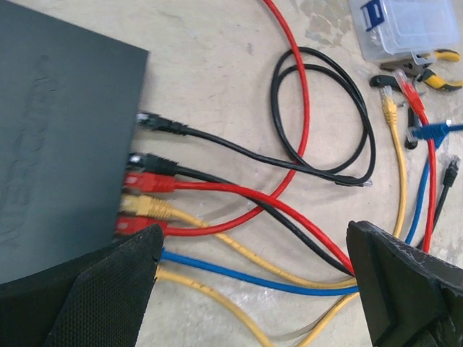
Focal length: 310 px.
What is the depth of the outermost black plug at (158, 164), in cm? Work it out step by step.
True span ≈ 3.1 cm
Opposite edges: (128, 159), (176, 167)
Span in the image = √((176 - 128)² + (167 - 159)²) = 49 px
Distance from the camera = focal length × true span / span in the image = 310 × 3.1 / 49 = 19.6 cm
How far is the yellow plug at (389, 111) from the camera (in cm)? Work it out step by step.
True span ≈ 4.5 cm
Opposite edges: (386, 86), (392, 125)
Span in the image = √((392 - 386)² + (125 - 86)²) = 39 px
Distance from the camera = focal length × true span / span in the image = 310 × 4.5 / 39 = 35.8 cm
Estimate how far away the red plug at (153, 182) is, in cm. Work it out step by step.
True span ≈ 3.2 cm
Opposite edges: (124, 180), (175, 184)
Span in the image = √((175 - 124)² + (184 - 180)²) = 51 px
Distance from the camera = focal length × true span / span in the image = 310 × 3.2 / 51 = 19.5 cm
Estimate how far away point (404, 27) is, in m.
0.32
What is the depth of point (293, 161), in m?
0.29
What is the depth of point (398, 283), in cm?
9.5
